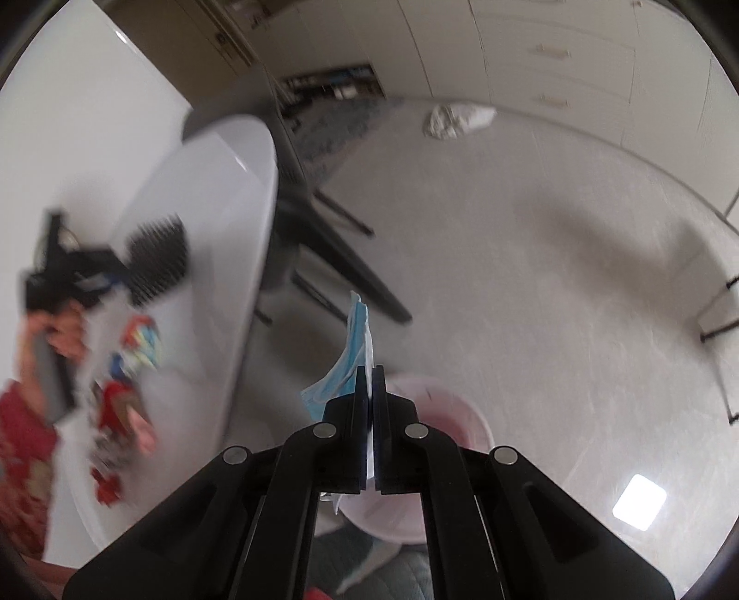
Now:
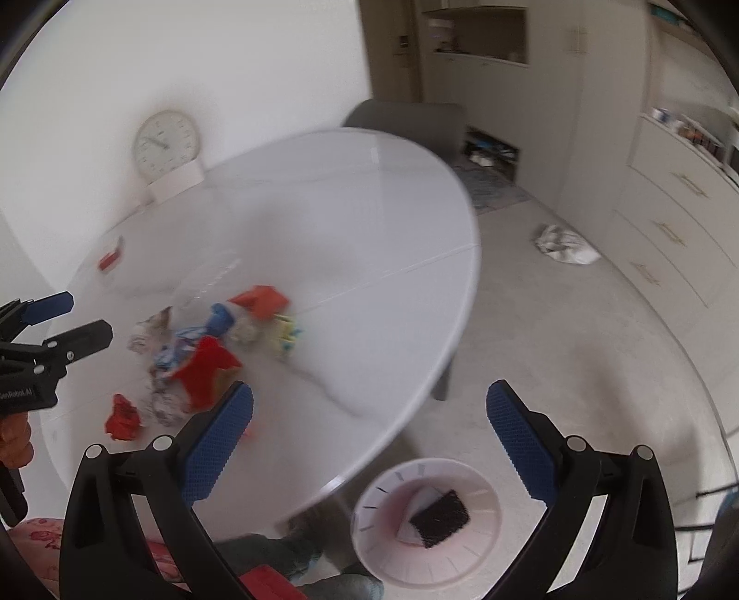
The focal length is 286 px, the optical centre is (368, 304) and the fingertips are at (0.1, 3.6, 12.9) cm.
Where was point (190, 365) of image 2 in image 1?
[105, 409]
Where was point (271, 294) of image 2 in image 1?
[134, 320]
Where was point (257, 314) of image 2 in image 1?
[130, 342]
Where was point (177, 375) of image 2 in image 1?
[101, 422]
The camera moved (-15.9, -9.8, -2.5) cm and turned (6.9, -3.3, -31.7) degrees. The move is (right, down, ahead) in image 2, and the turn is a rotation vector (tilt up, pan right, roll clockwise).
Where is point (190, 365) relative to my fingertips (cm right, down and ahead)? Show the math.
Match in image 1: (105, 409)
Lens distortion: too large to triangulate
Depth by eye ≈ 27.3 cm
Right of the camera ≈ -20.2 cm
Down from the camera ≈ 7.0 cm
Offset = (right, down, depth) - fingertips = (-20.2, 7.0, 27.3) - (0.1, 3.6, 12.9) = (-20.3, 3.4, 14.4) cm
Would the fingertips close on that exact spot? no
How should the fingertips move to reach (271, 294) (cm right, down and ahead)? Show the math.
Match in image 1: (134, 320)
Lens distortion: too large to triangulate
Depth by eye ≈ 35.6 cm
Right of the camera ≈ -12.6 cm
Down from the camera ≈ -1.3 cm
Offset = (right, down, depth) - fingertips = (-12.6, -1.3, 35.6) - (0.1, 3.6, 12.9) = (-12.7, -4.9, 22.7) cm
Would the fingertips close on that exact spot? no
